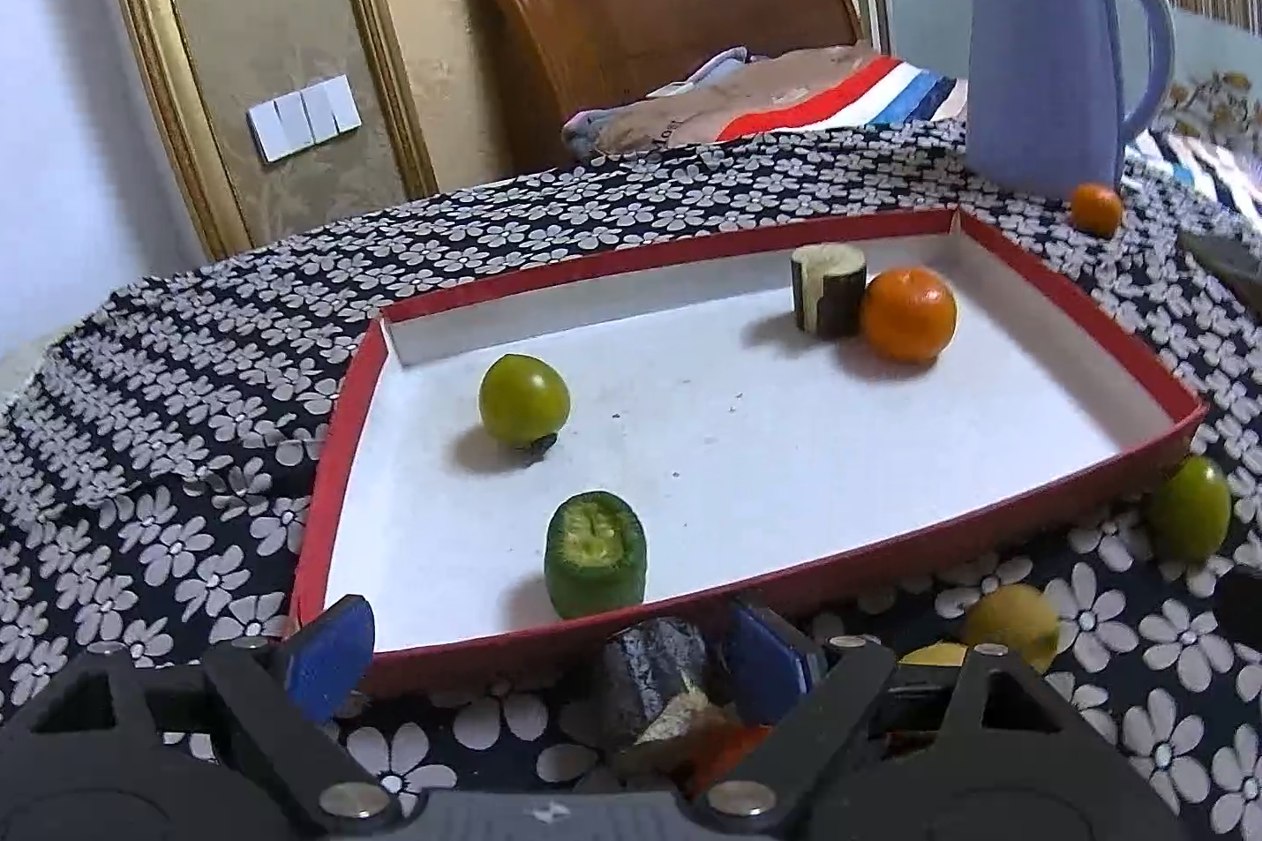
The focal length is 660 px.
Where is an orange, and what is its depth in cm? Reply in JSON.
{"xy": [907, 312], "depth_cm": 24.0}
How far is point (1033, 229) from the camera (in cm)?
35.1
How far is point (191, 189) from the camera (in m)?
0.774
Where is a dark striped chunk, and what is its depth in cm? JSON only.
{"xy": [828, 290], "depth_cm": 26.1}
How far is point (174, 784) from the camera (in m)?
0.056
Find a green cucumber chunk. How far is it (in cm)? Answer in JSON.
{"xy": [597, 555], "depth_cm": 17.9}
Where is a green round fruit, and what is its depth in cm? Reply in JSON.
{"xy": [523, 401], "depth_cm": 24.5}
